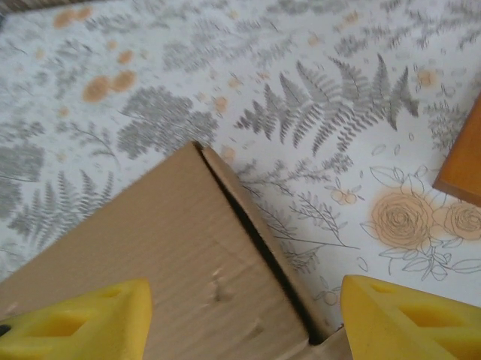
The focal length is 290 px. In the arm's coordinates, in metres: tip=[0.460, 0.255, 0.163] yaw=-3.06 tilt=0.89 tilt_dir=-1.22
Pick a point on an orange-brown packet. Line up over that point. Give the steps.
Orange-brown packet: at (462, 165)
Going straight down, the gripper lands at: (288, 296)
Error right in the picture ≈ 0.117 m
Error up in the picture ≈ 0.081 m
Picture right, in the arm's axes = (cos(yaw), sin(yaw)) = (cos(-3.06), sin(-3.06)) = (-0.997, -0.082)
Picture up, in the arm's axes = (-sin(yaw), cos(yaw)) = (0.082, -0.997)
Move = error right × picture right + error up × picture up = 0.117 × (-0.997, -0.082) + 0.081 × (0.082, -0.997) = (-0.110, -0.090) m
Goal = tip + move = (0.460, 0.255) + (-0.110, -0.090) = (0.350, 0.165) m
Distance to move = √((-0.110)² + (-0.090)²) = 0.142 m
Lined up to begin with (within 0.02 m)? 0.142 ≥ 0.02, so no
